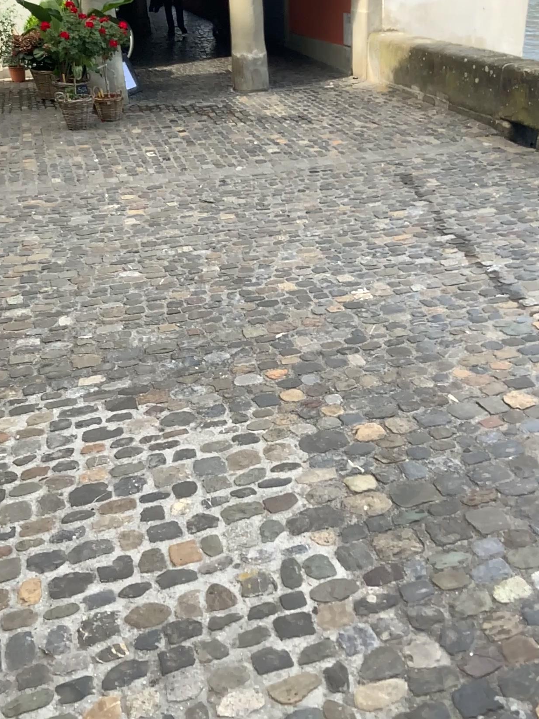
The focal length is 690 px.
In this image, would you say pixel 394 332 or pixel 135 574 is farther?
pixel 394 332

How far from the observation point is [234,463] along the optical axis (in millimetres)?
2358

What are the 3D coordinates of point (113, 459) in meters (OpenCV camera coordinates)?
(-0.53, 0.34, 2.39)

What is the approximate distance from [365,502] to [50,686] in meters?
1.01

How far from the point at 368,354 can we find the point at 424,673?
59.1 inches

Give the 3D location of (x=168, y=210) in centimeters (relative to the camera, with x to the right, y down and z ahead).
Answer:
(-68, -100, 465)

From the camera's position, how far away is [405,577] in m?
1.92

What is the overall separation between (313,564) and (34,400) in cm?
133

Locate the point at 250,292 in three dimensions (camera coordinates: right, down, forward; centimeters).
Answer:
(-10, -34, 352)

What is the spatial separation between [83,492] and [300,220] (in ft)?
8.85

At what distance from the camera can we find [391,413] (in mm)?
2582

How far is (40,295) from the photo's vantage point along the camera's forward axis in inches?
140

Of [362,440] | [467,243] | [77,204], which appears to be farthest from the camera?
[77,204]

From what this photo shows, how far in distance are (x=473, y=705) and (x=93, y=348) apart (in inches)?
82.2

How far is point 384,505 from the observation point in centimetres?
216

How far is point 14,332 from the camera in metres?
3.21

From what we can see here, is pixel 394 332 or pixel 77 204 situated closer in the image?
pixel 394 332

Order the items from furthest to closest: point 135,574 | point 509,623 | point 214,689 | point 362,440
point 362,440
point 135,574
point 509,623
point 214,689

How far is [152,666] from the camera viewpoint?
1703mm

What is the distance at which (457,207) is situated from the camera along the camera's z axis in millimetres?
4640

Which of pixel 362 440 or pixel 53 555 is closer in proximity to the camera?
pixel 53 555

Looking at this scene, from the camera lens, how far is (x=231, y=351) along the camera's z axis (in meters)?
3.00

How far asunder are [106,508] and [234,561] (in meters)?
0.46
